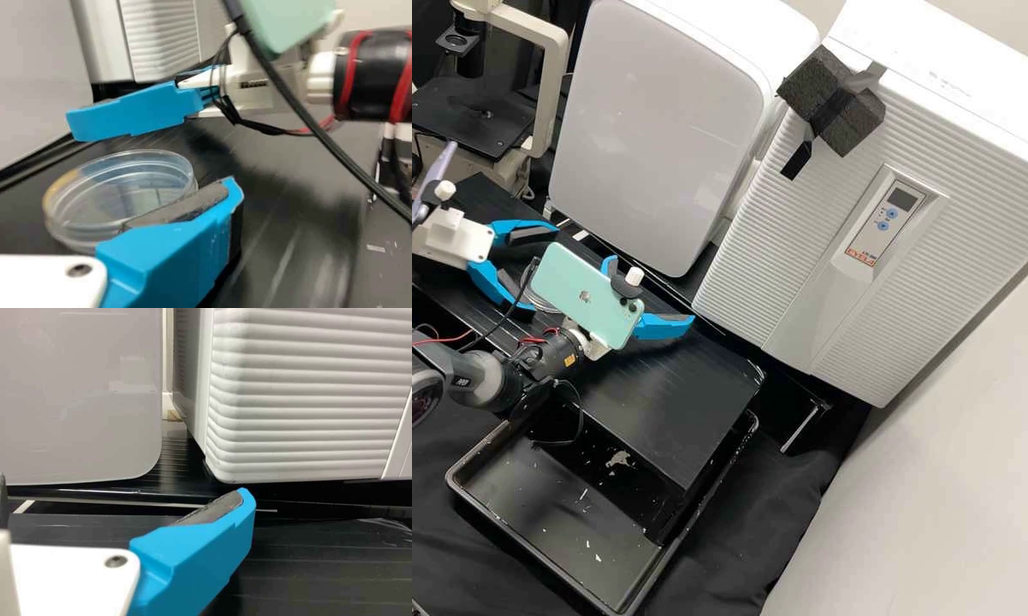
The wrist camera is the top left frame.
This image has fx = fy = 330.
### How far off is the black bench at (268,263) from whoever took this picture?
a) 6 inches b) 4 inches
a

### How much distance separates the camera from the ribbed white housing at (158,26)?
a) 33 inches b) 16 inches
b

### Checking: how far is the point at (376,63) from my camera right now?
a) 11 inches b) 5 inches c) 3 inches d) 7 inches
d

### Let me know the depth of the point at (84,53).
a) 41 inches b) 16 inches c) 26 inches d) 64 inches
b

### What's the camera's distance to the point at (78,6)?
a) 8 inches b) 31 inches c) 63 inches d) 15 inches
d

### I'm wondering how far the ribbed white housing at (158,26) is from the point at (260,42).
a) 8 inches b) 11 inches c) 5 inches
b

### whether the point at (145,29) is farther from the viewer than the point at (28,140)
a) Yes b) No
a

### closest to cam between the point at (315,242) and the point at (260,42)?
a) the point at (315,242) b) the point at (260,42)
b

